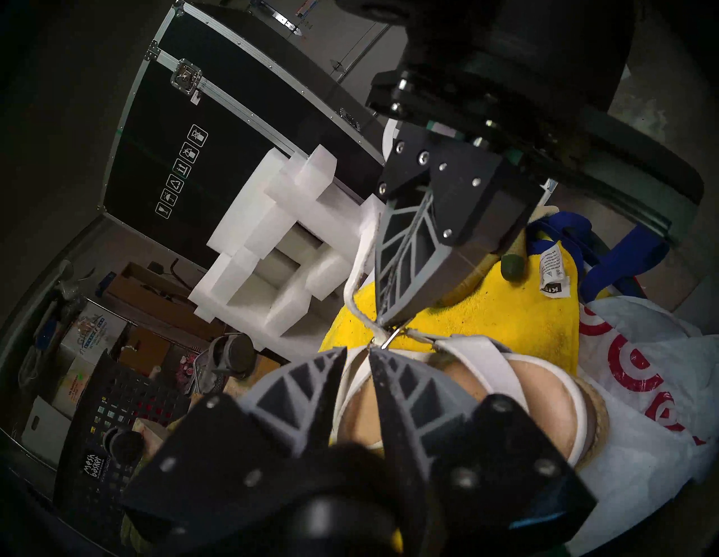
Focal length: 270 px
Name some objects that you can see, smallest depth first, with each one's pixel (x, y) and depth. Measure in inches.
yellow bag: [519, 316], 8.3 in
blue strap: [554, 226], 9.7 in
brown cardboard box: [143, 350], 68.6 in
brown cardboard box: [177, 336], 86.4 in
brown cardboard box: [164, 300], 96.6 in

